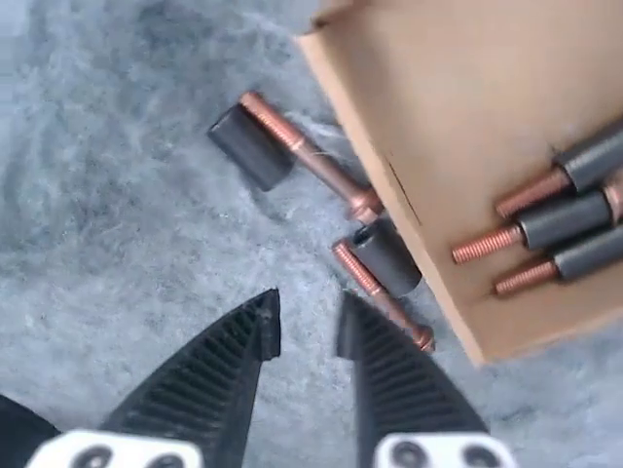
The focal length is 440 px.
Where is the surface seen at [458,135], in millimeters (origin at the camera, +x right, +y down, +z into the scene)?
(58, -43, 188)

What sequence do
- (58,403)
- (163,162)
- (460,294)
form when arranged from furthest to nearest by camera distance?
(58,403), (460,294), (163,162)

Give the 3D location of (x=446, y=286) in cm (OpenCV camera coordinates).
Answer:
(4.8, 2.0, 17.1)

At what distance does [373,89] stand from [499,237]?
8.7 cm

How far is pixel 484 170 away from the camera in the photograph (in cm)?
19.3

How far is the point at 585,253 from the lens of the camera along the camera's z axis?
0.193 m

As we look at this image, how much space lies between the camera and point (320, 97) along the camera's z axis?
0.603ft

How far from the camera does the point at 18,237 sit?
20.7 centimetres

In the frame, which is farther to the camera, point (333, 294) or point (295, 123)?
point (333, 294)

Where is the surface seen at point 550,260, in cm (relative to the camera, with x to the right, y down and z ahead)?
(10.4, 1.2, 20.1)

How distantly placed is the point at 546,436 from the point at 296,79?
23.2 cm

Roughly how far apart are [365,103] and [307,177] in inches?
1.59

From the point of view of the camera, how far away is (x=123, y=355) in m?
0.230

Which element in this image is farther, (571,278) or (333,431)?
(333,431)

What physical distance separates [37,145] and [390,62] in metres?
0.156

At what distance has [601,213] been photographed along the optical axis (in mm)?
184

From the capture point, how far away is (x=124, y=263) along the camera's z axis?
0.694 ft

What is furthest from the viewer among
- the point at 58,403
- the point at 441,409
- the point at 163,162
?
the point at 58,403

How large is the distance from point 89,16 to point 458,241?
0.183 metres

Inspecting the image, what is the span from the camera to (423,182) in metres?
0.195

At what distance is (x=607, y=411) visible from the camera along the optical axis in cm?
24.0

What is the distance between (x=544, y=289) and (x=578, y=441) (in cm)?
10.5

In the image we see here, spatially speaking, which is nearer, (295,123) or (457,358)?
(295,123)
